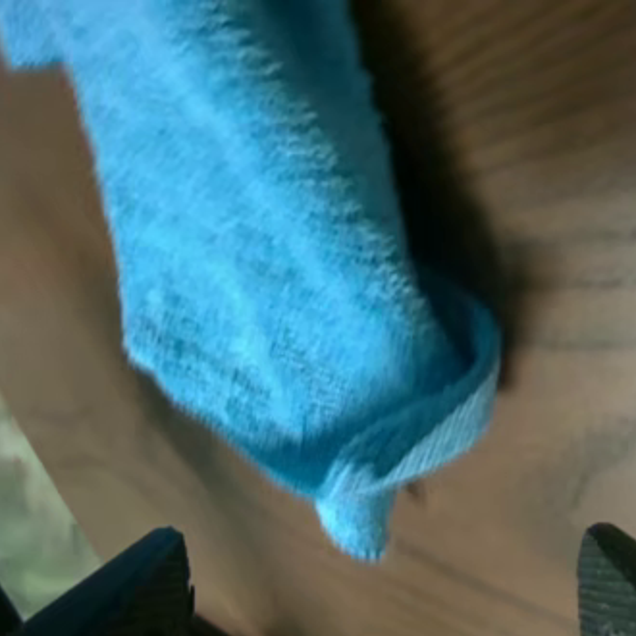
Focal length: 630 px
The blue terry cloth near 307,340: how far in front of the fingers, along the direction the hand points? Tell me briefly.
Looks like 0.056m.

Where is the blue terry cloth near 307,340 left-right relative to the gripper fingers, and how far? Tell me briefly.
I'd say 0.016m left.

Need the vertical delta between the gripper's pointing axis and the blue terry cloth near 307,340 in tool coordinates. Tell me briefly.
That's 0.014m up, gripper frame.

